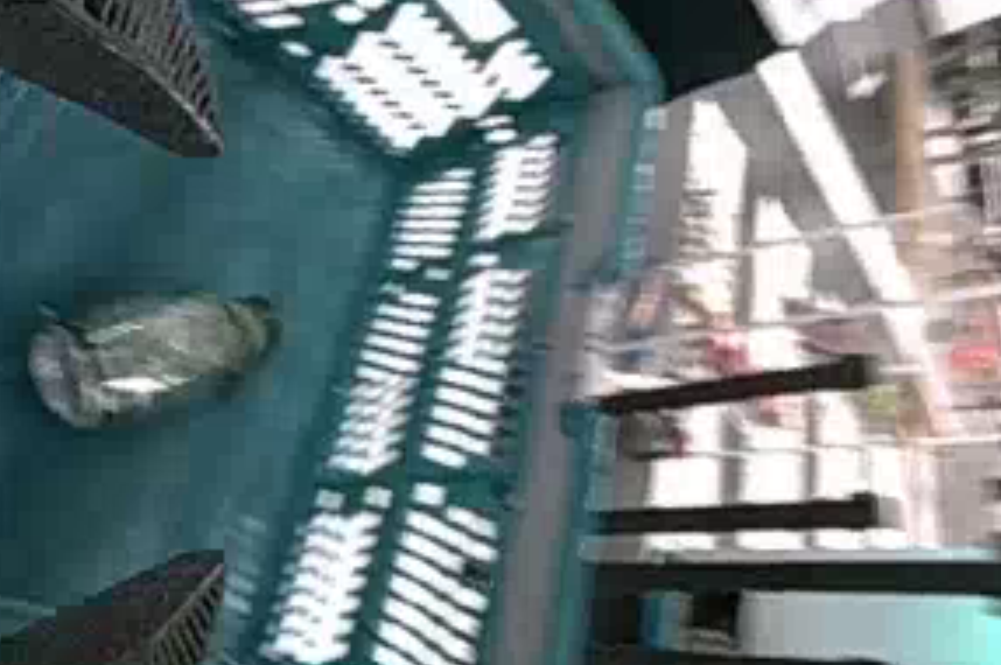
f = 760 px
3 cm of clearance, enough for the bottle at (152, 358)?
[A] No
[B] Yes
A
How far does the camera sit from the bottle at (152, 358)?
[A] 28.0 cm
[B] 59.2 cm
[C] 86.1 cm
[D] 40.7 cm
D
